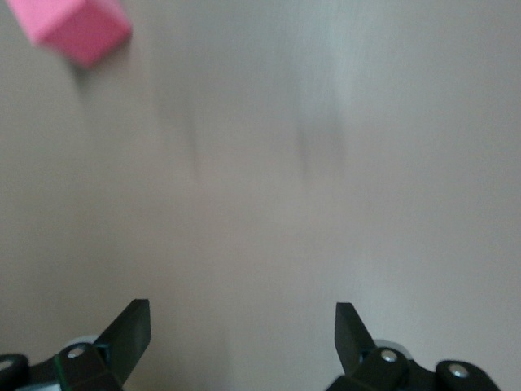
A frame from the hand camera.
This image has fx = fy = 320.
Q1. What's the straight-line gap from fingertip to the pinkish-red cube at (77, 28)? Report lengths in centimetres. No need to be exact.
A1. 26

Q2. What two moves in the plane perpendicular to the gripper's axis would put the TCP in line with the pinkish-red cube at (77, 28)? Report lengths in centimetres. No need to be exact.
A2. 14 to the left and 19 up

